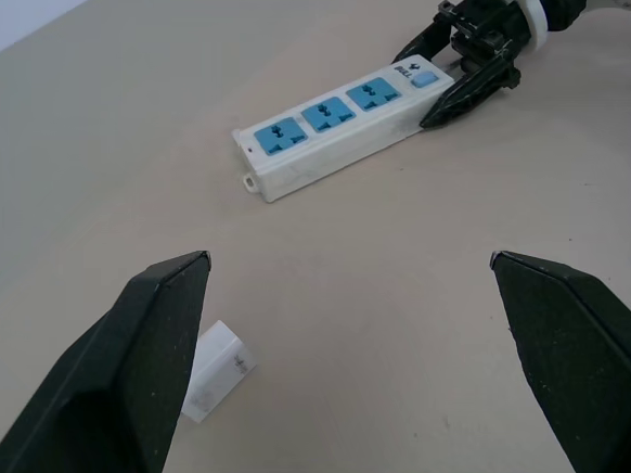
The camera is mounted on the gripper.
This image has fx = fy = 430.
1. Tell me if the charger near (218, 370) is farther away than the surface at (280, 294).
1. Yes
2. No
2
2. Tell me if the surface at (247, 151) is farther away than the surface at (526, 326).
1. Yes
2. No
1
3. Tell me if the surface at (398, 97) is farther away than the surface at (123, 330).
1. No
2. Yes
2
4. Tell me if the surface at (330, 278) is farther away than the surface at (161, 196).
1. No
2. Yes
1
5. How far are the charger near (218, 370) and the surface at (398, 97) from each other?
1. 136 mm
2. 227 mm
2
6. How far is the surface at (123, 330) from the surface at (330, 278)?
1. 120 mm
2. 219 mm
2
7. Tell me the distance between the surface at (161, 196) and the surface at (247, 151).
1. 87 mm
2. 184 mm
1
